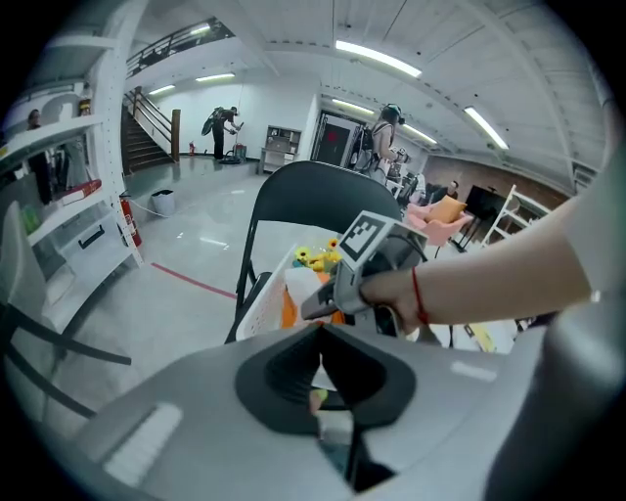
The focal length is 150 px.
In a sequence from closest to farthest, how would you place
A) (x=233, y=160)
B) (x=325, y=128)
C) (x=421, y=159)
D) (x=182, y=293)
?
(x=182, y=293), (x=233, y=160), (x=421, y=159), (x=325, y=128)

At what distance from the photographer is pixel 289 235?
1.567 m

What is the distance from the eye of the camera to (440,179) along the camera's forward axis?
13.546ft

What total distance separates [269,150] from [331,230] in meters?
3.865

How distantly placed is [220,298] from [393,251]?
97.8 cm

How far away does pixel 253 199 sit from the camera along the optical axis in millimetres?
2104

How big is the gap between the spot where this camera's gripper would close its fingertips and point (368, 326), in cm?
4.7

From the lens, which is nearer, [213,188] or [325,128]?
[213,188]

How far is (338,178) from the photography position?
391 millimetres

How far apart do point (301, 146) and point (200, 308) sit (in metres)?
4.012

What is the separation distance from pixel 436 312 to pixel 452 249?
13.746ft

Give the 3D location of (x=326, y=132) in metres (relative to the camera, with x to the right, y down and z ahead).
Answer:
(0.397, -5.273, 5.614)

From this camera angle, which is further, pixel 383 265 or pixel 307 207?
pixel 307 207

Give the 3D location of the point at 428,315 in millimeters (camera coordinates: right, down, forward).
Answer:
(97, 58, 104)

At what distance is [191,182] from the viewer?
1.593 meters

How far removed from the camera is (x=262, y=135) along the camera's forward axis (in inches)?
122.55

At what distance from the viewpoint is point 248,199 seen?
2.074 meters

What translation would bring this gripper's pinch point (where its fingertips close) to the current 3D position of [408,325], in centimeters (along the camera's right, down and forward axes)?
(7.6, 1.7, 0.4)

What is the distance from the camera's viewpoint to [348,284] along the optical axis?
140 mm

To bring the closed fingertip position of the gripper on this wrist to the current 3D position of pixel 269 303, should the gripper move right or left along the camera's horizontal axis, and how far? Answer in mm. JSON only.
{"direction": "left", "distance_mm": 91}

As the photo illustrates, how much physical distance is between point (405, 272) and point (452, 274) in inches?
1.61

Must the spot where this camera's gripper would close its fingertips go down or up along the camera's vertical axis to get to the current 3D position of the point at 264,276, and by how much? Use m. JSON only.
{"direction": "down", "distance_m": 0.044}

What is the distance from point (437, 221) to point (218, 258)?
7.416ft

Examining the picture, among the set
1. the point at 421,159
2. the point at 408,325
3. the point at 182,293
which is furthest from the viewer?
the point at 421,159

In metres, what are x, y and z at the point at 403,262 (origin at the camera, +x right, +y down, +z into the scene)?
(0.106, 0.016, 0.166)

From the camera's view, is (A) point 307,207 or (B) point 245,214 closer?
(A) point 307,207

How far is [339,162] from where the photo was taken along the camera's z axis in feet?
20.793
